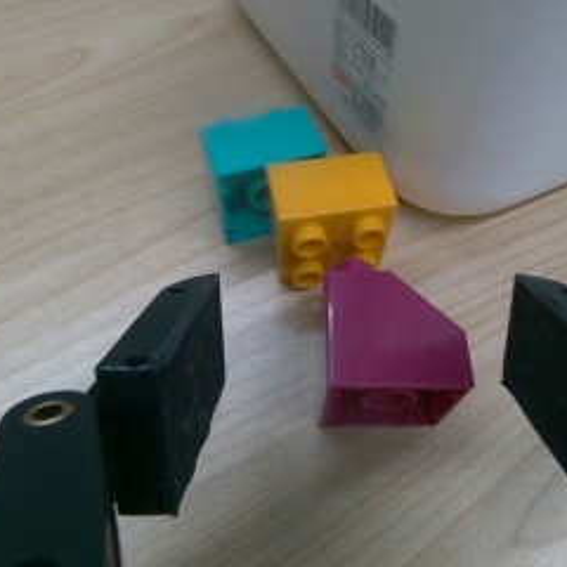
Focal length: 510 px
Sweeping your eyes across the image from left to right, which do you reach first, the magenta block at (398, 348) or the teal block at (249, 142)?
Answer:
the teal block
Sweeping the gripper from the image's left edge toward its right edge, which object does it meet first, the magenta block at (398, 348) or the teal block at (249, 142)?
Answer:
the teal block
